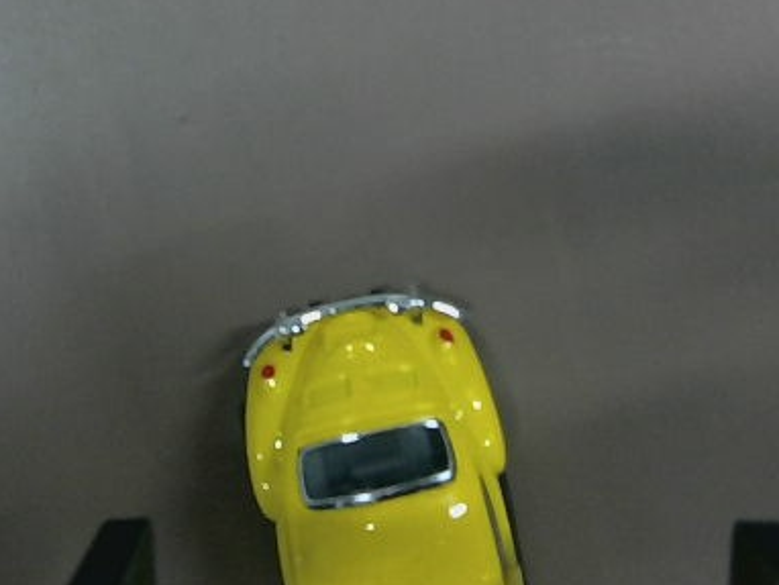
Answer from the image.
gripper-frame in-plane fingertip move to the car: 1 centimeter to the left, then 2 centimeters up.
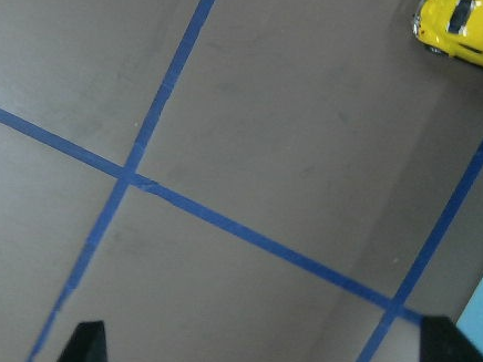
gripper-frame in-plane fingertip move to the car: 15 centimeters to the right, then 12 centimeters up.
